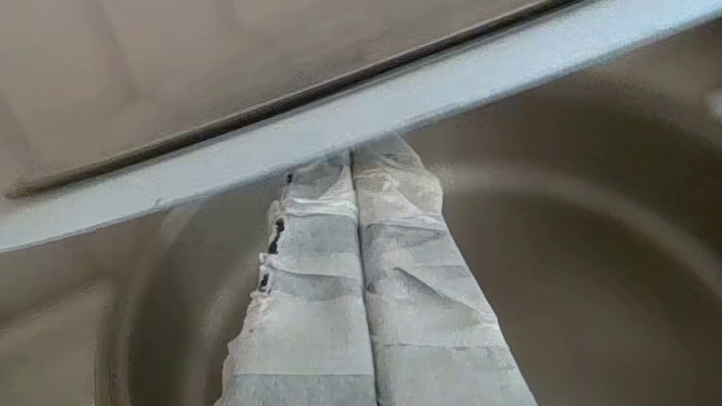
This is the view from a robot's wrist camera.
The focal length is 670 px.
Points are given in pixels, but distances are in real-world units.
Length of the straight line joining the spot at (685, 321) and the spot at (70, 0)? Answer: 37.3 cm
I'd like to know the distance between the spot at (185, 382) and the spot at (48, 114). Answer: 19.3 cm
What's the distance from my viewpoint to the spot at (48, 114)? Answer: 39.9 cm
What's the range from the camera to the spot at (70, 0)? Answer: 36.7 cm
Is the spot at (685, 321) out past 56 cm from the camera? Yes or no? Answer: no
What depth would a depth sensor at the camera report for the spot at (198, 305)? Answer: 36.1 cm
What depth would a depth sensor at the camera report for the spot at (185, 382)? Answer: 33.5 cm
